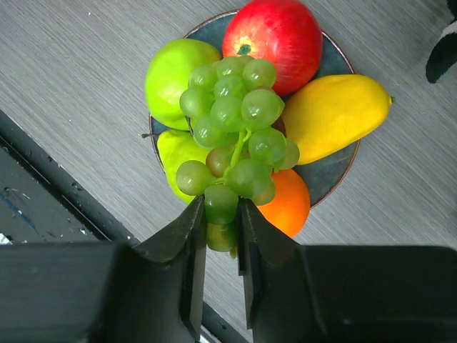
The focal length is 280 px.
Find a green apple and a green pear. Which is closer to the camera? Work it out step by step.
Green apple: pixel (171, 68), depth ~ 22.3 cm
Green pear: pixel (175, 153), depth ~ 25.4 cm
Compare the depths: 22.3 < 25.4
Answer: green apple
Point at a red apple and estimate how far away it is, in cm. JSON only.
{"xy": [275, 32], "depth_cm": 20.0}
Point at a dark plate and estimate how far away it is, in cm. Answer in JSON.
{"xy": [339, 175], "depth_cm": 27.4}
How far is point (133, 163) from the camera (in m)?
0.339
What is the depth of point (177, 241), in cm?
8.7
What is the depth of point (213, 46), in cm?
24.8
